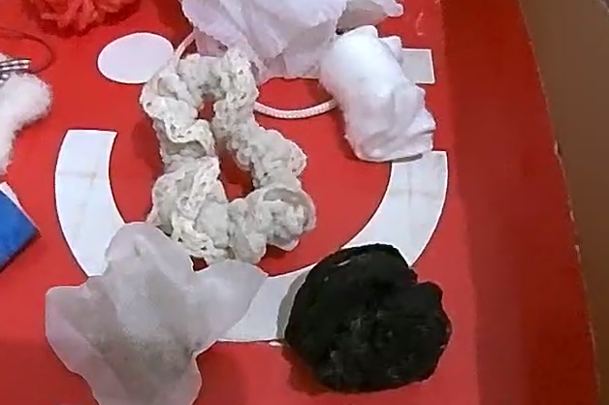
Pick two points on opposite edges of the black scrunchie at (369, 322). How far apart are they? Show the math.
Real size: about 4.2 cm
Edge pixels: (310, 269), (422, 381)
Apparent size = sqrt((422 - 310)^2 + (381 - 269)^2) = 158 px
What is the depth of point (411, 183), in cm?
19.8
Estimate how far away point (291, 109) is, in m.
0.22
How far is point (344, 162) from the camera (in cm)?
20.4
